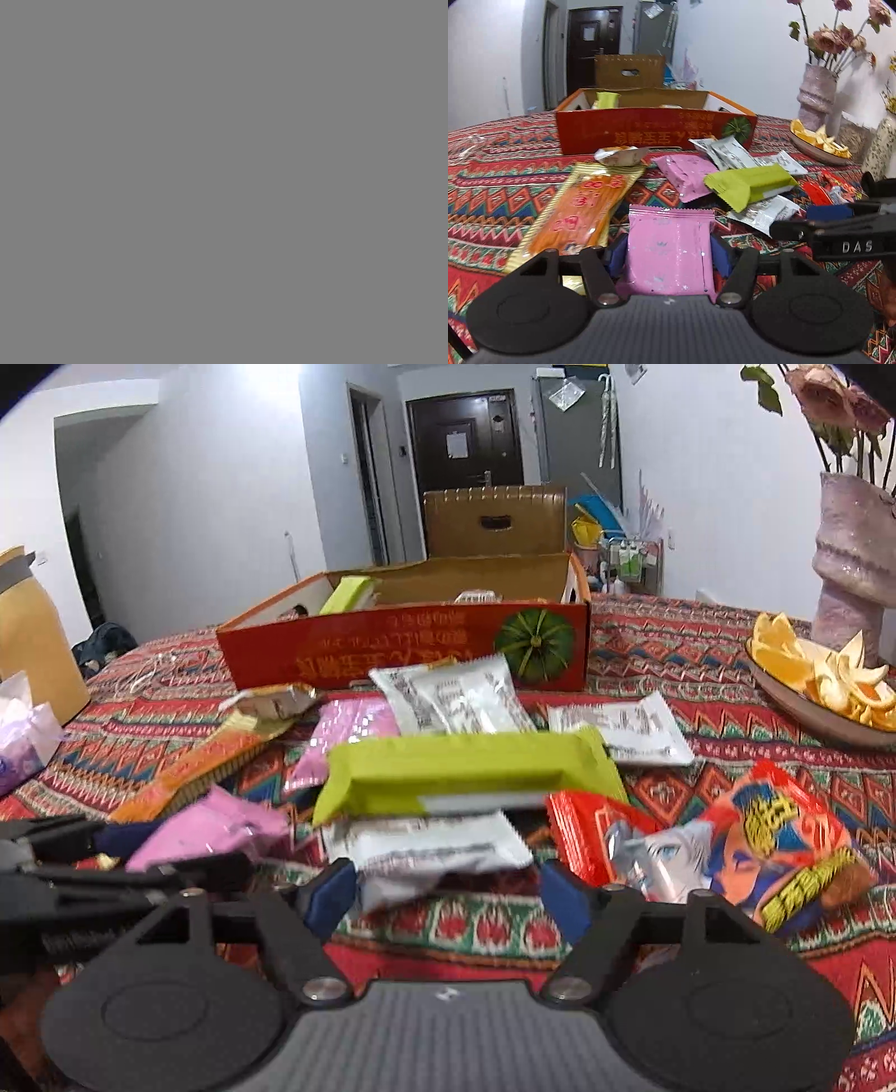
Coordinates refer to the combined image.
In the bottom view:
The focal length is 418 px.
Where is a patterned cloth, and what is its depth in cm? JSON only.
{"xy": [727, 632], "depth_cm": 38.5}
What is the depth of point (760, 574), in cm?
70.9
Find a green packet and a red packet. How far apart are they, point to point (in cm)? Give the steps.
Green packet: at (470, 773), depth: about 18.3 cm
Red packet: at (784, 851), depth: about 12.0 cm
Offset in the image plane: about 12.3 cm
Depth offset = 18.3 - 12.0 = 6.3 cm
Distance = sqrt(offset in the image plane^2 + depth offset^2) = sqrt(12.3^2 + 6.3^2) = 13.8 cm
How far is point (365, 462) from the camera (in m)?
2.806
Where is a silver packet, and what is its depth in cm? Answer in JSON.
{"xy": [425, 845], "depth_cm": 16.9}
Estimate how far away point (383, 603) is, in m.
0.504
